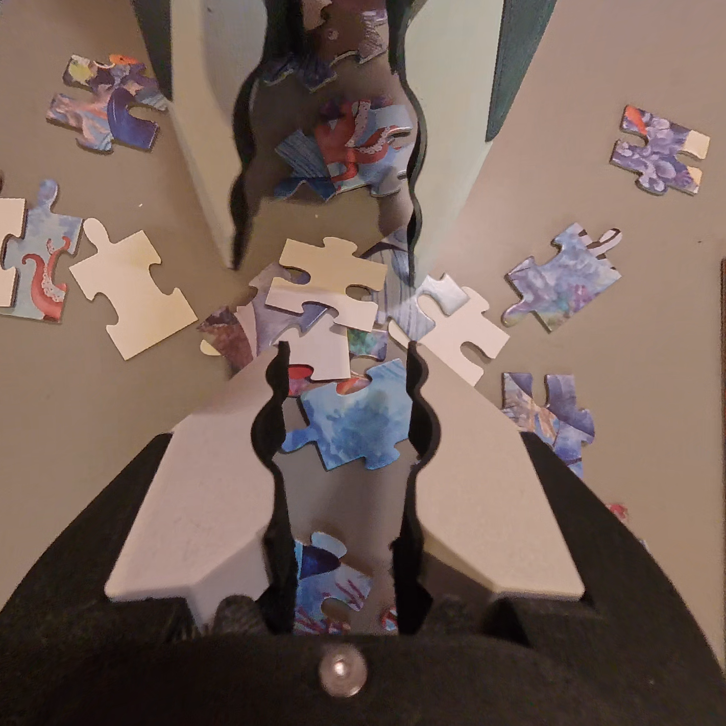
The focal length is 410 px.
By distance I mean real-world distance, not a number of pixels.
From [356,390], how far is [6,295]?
0.147 metres

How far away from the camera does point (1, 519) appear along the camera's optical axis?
0.494 ft

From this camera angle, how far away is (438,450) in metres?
0.088

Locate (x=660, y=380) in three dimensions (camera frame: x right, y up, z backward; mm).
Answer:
(139, -9, -198)

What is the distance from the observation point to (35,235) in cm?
17.3

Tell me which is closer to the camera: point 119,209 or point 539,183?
point 119,209

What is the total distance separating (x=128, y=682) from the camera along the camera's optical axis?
0.045 metres

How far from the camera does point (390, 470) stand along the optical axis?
174 millimetres

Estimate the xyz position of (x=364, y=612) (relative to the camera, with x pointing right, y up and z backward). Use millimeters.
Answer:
(0, -102, -161)

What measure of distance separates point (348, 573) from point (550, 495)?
0.113 metres

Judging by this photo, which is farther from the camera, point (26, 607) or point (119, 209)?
point (119, 209)

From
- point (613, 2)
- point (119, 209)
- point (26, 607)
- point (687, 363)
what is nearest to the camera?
point (26, 607)

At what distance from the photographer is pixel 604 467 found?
7.33 inches

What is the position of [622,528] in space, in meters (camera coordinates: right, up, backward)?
(0.045, -0.029, -0.072)

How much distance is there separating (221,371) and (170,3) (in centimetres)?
11.6

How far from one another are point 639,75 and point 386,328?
0.636 feet

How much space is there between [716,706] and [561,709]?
2.1 cm

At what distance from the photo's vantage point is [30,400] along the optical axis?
161 mm

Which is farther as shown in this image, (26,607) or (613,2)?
(613,2)

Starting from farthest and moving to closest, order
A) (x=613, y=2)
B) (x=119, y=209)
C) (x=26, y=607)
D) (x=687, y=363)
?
(x=613, y=2) → (x=687, y=363) → (x=119, y=209) → (x=26, y=607)

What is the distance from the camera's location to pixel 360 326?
0.184m

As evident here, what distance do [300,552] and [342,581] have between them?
2.1 cm

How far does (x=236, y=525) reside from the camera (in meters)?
0.069
